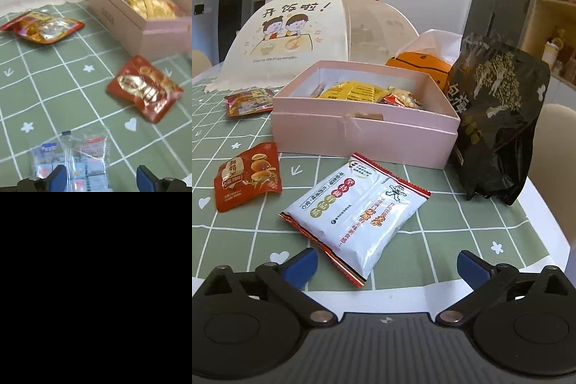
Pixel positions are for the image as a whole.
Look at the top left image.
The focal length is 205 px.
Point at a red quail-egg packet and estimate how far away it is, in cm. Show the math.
Pixel: (145, 88)
Opposite edges: (119, 71), (169, 108)
Size in the image = √((169 - 119)² + (108 - 71)²) = 62 px
Physical size ≈ 7.4 cm
Depth = focal length · physical size / size in the image = 205 · 7.4 / 62 = 24.5 cm
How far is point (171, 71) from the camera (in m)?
0.269
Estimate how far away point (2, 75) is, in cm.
24.8
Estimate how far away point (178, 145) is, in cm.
20.4
